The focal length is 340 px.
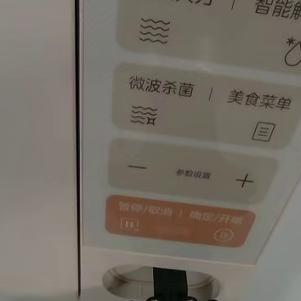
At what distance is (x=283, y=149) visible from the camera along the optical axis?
0.11 metres

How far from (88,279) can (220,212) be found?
0.252 feet

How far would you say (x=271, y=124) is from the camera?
0.346 feet

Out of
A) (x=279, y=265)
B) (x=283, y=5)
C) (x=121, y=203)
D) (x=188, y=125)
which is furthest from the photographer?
(x=279, y=265)

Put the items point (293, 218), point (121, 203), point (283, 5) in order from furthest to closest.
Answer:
point (293, 218) → point (121, 203) → point (283, 5)

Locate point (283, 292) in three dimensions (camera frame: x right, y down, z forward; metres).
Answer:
(0.087, 0.093, 0.216)

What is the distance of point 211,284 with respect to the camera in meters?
0.17

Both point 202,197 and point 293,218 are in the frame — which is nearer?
point 202,197

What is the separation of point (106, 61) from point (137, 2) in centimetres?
1.8

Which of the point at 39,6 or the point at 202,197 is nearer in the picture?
the point at 39,6

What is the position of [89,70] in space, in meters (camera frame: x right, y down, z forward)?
(-0.018, -0.023, 0.098)

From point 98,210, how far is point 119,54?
0.07m

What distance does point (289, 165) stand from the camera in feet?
0.38

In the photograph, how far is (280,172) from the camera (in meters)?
0.12

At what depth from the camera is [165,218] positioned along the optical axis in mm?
133

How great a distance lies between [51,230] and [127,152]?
2.18 inches

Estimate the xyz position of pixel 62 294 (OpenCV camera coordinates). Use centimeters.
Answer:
(-4.7, 7.6, 17.6)

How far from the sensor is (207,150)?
0.368 feet

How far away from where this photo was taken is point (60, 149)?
11.6 cm

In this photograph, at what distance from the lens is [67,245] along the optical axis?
0.485 feet

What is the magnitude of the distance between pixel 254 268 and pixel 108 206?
0.07 metres

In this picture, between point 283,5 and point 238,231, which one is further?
point 238,231
